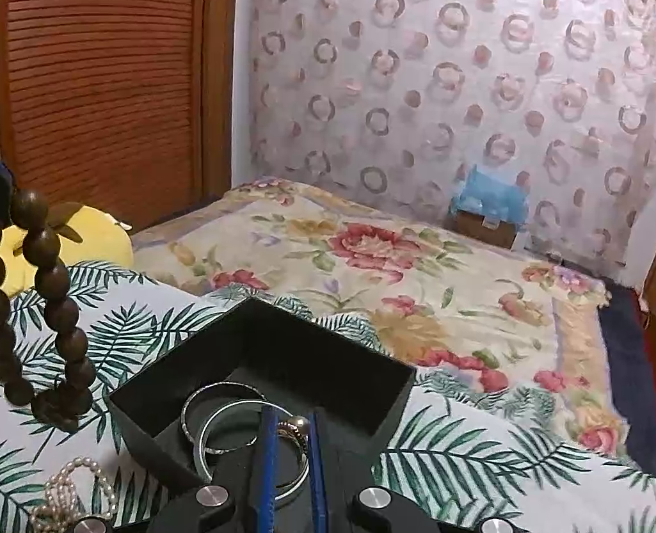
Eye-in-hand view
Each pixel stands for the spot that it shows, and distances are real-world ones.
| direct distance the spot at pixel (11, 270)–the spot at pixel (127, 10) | 0.79 metres. |
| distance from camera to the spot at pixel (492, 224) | 1.73 metres. |
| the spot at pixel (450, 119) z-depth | 1.82 metres. |
